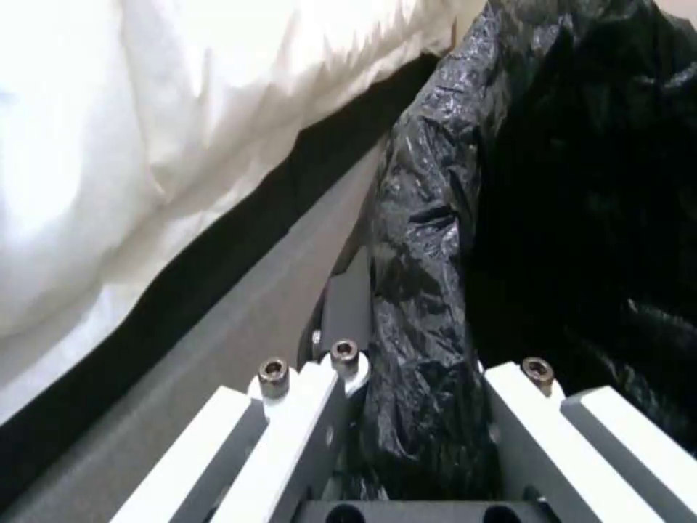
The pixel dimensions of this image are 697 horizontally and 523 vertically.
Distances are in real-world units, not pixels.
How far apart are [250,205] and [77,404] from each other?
9.09 inches

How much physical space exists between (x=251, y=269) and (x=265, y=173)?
100 mm

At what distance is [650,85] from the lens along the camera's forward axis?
0.470 ft

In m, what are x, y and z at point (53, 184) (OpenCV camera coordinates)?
(-0.169, -0.034, 0.201)

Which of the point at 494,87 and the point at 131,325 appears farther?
the point at 131,325

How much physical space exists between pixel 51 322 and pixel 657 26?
0.325 meters

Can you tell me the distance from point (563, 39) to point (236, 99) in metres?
0.276

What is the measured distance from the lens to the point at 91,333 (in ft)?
0.793

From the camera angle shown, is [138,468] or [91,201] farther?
[138,468]

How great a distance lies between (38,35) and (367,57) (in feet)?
1.514

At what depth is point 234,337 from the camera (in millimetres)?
423

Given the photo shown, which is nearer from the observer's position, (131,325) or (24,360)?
(24,360)

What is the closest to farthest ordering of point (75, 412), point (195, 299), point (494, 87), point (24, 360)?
1. point (494, 87)
2. point (24, 360)
3. point (75, 412)
4. point (195, 299)

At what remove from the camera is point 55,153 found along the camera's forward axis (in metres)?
0.201

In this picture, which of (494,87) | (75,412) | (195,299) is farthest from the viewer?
(195,299)

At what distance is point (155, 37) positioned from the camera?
25.9 centimetres

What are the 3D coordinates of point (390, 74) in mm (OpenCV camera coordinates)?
(78, -282, 706)

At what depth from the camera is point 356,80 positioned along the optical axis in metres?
0.576

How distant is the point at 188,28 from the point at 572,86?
27.3 cm

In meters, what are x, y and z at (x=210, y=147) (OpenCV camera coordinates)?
(-0.126, -0.079, 0.320)

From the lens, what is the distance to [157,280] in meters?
0.343

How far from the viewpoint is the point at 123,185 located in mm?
248

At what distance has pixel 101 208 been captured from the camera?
0.232 m
